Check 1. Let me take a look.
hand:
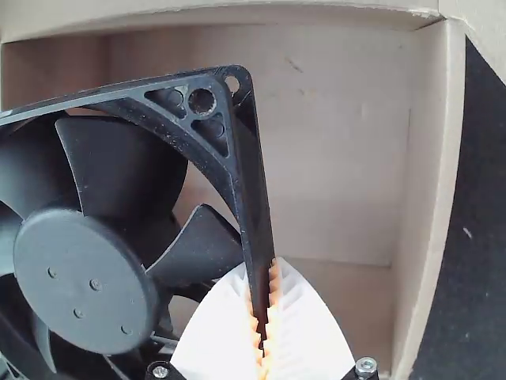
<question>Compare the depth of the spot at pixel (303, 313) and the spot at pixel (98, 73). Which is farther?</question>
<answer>spot at pixel (98, 73)</answer>
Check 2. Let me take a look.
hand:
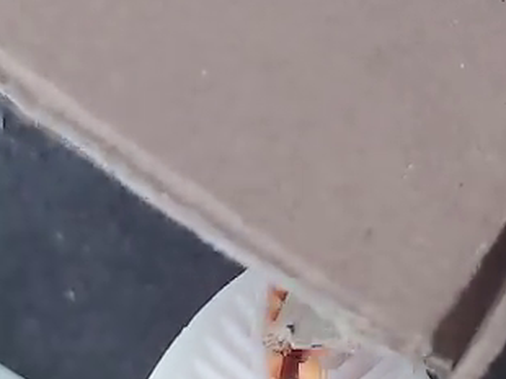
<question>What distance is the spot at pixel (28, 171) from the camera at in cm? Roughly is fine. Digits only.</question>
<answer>36</answer>
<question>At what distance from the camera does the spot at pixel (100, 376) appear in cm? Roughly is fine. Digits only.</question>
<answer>38</answer>
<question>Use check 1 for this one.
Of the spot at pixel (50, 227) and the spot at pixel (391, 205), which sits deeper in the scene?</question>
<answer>spot at pixel (391, 205)</answer>
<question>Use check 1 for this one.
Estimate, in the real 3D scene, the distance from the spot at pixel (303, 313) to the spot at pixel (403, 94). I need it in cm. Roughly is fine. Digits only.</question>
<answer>13</answer>
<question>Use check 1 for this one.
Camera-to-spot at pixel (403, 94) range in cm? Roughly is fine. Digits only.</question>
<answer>20</answer>
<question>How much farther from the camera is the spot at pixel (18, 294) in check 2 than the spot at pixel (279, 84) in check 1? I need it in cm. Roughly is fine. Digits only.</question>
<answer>17</answer>
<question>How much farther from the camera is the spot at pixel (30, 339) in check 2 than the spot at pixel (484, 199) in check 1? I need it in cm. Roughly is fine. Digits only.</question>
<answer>19</answer>
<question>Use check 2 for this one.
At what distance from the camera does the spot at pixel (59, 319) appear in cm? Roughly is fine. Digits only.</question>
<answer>38</answer>
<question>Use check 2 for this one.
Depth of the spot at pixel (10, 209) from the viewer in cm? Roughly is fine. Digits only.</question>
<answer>37</answer>
